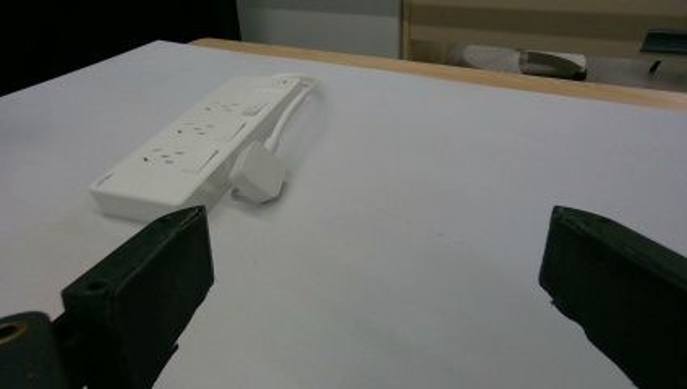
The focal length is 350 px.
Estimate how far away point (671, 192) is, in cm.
23.5
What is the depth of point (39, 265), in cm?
23.4
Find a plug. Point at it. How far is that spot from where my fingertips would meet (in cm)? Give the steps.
Where the fingertips would meet: at (370, 214), depth ≈ 11.2 cm
Plug: at (258, 170), depth ≈ 25.1 cm
Forward = object depth - fingertip depth = 25.1 - 11.2 = 13.9 cm
Right of the fingertips ≈ -6.9 cm
Down from the fingertips ≈ -2.3 cm
Straight-line distance = √(forward² + right² + down²) = √(13.9² + (-6.9)² + (-2.3)²) = 15.7 cm
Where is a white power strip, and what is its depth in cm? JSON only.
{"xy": [170, 177], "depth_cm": 25.7}
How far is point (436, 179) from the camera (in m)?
0.268
